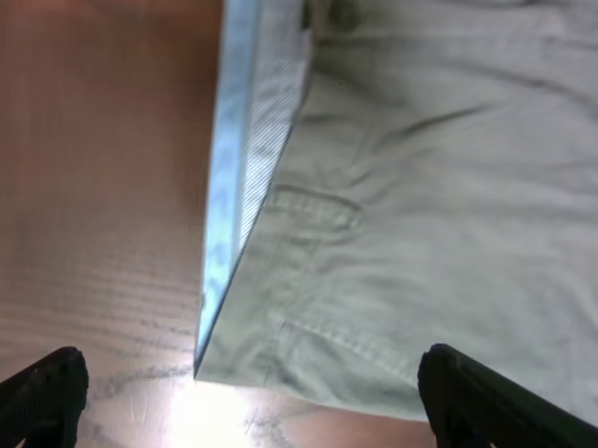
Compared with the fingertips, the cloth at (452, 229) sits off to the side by 10.6 cm to the right.
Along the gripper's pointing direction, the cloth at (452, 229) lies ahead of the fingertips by 12.2 cm.
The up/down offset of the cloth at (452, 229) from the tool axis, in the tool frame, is 2.5 cm down.
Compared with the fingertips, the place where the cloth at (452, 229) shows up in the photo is higher.
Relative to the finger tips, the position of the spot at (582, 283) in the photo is higher.
